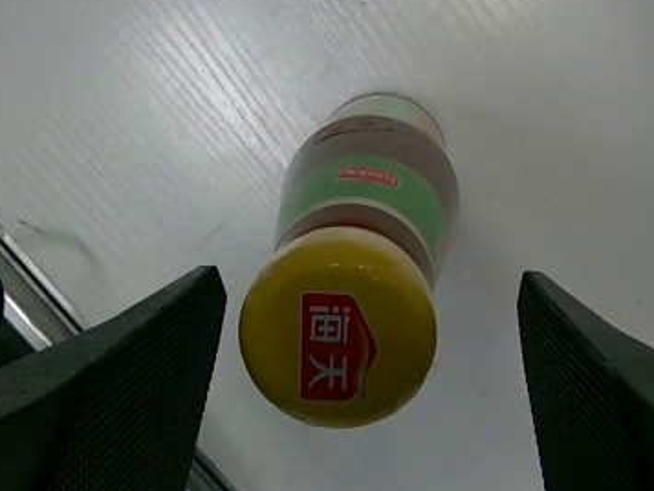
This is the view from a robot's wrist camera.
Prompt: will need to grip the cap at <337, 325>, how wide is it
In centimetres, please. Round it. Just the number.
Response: 3

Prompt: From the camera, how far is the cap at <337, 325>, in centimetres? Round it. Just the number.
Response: 12

